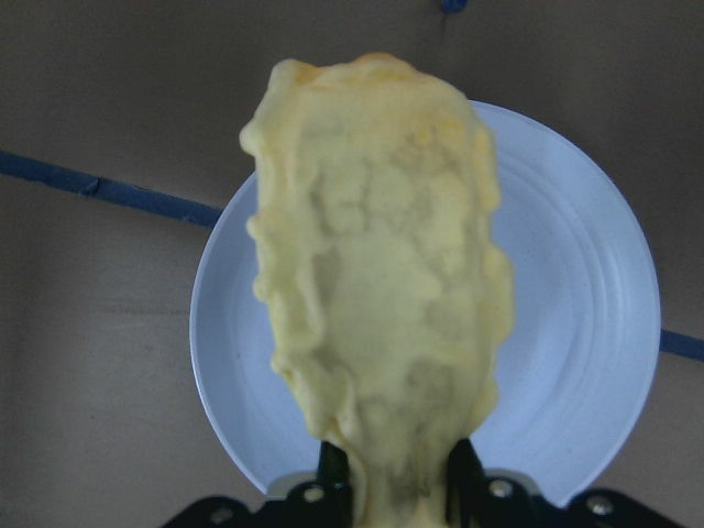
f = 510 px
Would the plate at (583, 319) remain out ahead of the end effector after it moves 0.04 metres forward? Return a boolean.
true

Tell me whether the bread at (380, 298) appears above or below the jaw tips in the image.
above

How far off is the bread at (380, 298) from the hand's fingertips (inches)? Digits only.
2.5

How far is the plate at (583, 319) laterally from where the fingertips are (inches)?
right 3.7

